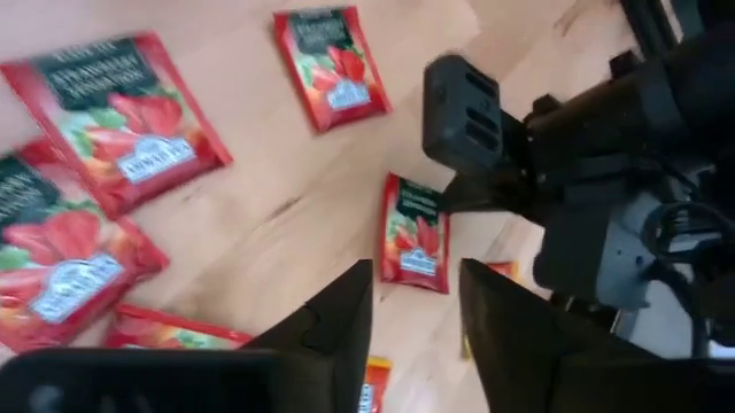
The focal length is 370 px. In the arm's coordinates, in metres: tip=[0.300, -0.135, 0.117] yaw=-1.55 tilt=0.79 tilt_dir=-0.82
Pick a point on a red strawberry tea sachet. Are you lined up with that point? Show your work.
Red strawberry tea sachet: pixel (144, 328)
Where the gripper would land if lowered vertically: (258, 271)
Offset right in the image ≈ -0.053 m
Offset up in the image ≈ -0.026 m
Image right, in the arm's axes = (cos(yaw), sin(yaw)) = (cos(-1.55), sin(-1.55)) = (0.021, -1.000)
Image up, in the arm's axes = (-sin(yaw), cos(yaw)) = (1.000, 0.021)
Move = offset right × image right + offset up × image up = -0.053 × (0.021, -1.000) + (-0.026) × (1.000, 0.021) = (-0.027, 0.052) m
Goal = tip + move = (0.300, -0.135) + (-0.027, 0.052) = (0.273, -0.083) m
Distance to move = √((-0.027)² + 0.052²) = 0.059 m
Lined up (within 0.02 m)? 0.059 ≥ 0.02, so no
